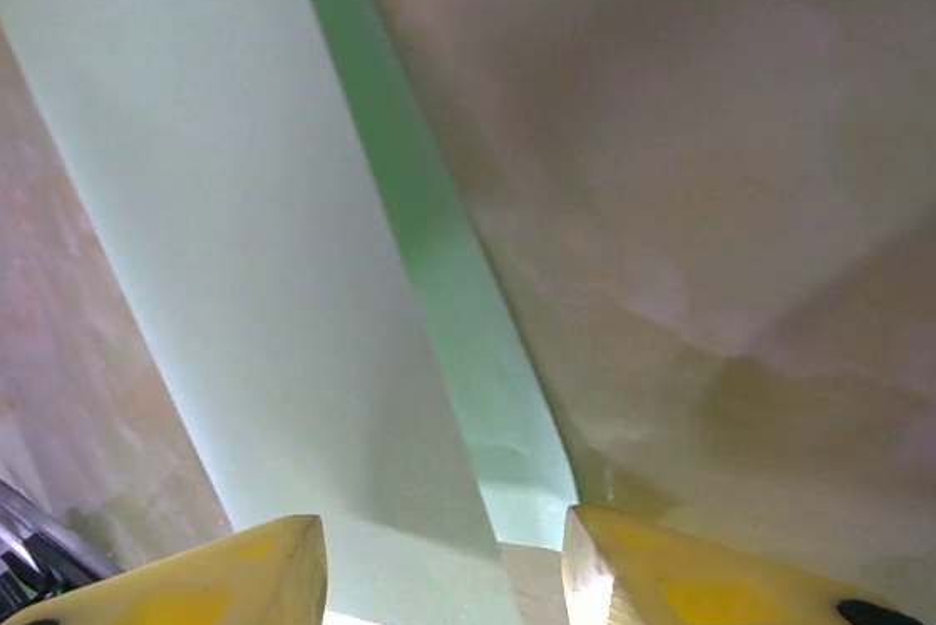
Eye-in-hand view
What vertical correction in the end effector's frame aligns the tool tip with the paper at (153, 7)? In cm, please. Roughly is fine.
Up 7 centimetres.
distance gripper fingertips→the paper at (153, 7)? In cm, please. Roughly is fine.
About 10 centimetres.
